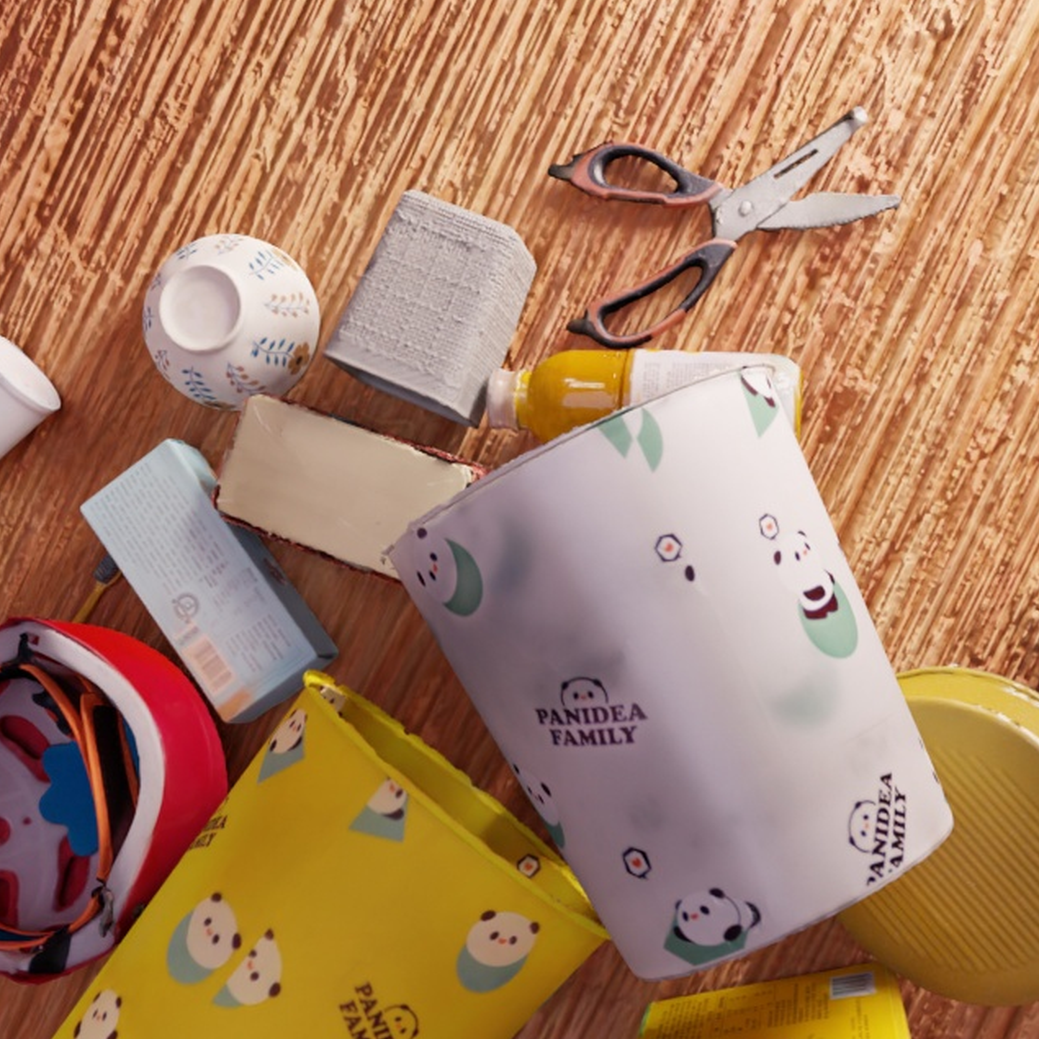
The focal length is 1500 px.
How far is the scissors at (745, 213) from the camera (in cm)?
93.2
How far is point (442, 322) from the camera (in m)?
0.876
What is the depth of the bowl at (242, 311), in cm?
95.5
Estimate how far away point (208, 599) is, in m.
0.932
